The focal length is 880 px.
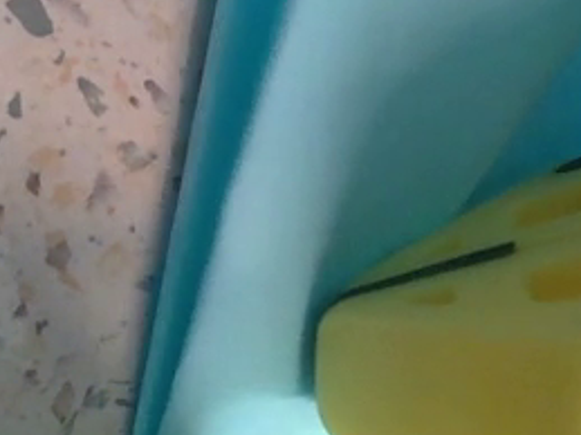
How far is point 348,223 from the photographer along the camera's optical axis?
9.8 centimetres

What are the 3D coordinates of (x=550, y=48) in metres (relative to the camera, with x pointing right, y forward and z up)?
(0.030, 0.104, 0.019)

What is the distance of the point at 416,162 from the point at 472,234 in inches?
0.42

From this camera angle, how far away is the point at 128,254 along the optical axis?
0.084m

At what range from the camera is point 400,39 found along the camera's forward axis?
91 millimetres

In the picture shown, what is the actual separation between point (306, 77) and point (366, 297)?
2.5 centimetres

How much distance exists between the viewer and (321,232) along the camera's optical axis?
0.314 feet

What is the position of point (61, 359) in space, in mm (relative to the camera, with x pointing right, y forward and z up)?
(-21, 80, -13)

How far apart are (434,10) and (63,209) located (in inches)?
1.68

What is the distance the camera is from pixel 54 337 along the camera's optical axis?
0.079 metres

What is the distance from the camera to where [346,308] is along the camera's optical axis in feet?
0.311

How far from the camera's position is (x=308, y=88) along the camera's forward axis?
0.088m

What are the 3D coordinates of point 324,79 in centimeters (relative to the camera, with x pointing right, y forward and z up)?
(0.3, 8.9, 1.4)

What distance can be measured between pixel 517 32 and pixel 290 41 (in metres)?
0.028

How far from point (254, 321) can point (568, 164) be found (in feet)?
0.157

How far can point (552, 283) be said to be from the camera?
0.086 metres

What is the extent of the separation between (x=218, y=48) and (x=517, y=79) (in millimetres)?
38

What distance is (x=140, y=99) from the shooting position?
0.270 ft

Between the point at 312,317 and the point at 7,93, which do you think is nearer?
the point at 7,93

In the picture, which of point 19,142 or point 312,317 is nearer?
point 19,142
